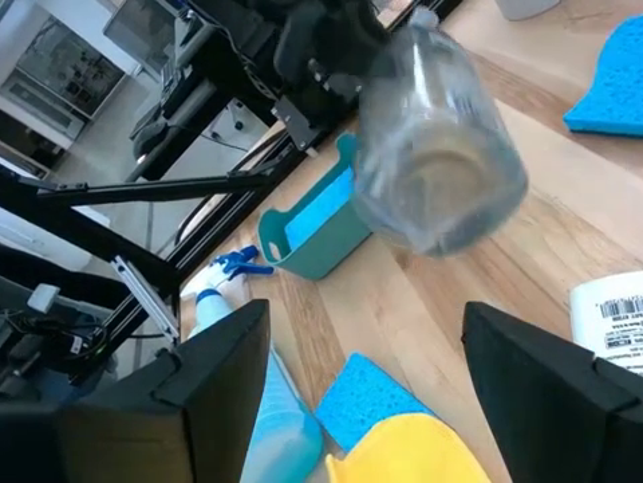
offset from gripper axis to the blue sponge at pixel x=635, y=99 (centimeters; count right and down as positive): (21.1, -4.3)
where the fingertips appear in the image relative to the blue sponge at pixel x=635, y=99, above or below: below
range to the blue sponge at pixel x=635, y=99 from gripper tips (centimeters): 31.7
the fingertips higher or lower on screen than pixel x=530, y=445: higher
